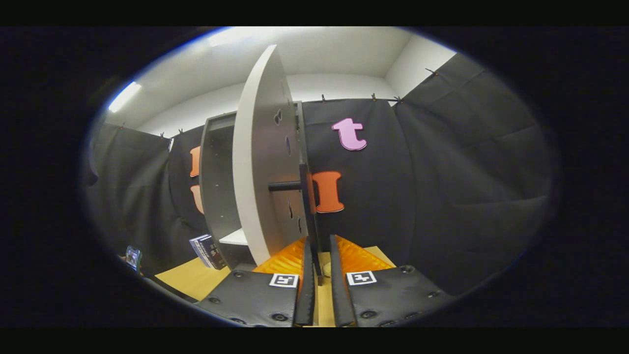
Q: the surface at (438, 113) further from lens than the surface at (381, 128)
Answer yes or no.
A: No
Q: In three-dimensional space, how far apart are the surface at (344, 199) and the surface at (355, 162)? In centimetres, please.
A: 25.8 cm
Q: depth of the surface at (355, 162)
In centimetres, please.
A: 90.6 cm
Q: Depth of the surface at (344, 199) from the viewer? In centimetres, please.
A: 90.9 cm
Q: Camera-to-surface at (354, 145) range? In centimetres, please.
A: 90.7 cm
